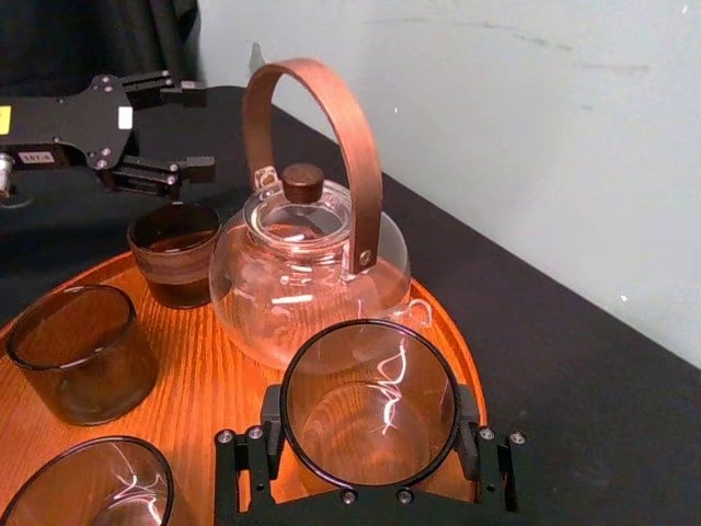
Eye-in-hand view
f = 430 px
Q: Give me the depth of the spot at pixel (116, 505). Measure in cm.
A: Roughly 22.7 cm from the viewpoint.
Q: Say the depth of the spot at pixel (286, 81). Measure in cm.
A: Close to 66.0 cm.
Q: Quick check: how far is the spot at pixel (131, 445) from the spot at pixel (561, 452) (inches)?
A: Close to 9.3 in.
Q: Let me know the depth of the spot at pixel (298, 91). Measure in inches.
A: About 25.2 in.
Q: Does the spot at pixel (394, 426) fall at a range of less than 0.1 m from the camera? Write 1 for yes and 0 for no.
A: 0
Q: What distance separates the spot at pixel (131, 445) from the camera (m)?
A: That's 0.194 m.
